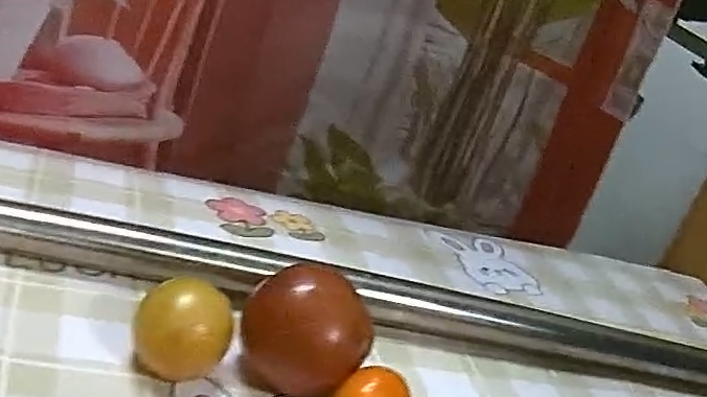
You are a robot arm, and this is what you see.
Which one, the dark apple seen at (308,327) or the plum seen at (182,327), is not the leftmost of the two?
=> The dark apple
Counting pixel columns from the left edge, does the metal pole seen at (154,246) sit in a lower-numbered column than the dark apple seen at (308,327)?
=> Yes
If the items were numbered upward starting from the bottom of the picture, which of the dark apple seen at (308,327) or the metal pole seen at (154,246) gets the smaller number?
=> The dark apple
